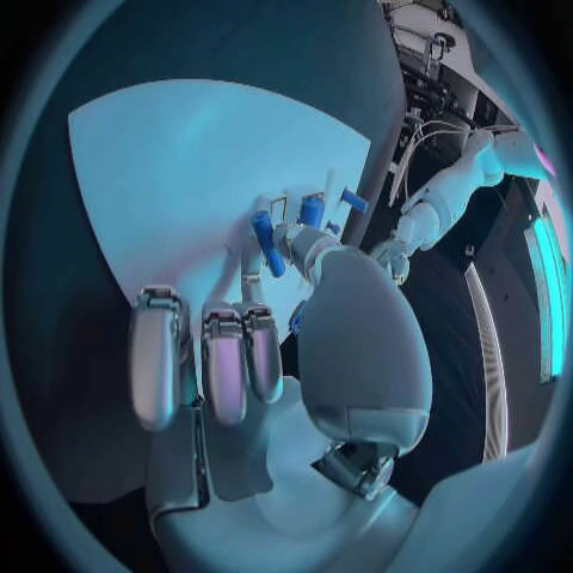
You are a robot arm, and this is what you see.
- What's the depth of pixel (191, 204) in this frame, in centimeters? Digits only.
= 8.6
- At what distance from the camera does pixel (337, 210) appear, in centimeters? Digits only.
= 26.4
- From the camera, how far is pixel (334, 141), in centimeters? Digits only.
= 16.4
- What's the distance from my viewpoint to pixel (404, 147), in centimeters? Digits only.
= 100.6
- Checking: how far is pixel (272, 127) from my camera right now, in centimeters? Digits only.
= 10.0
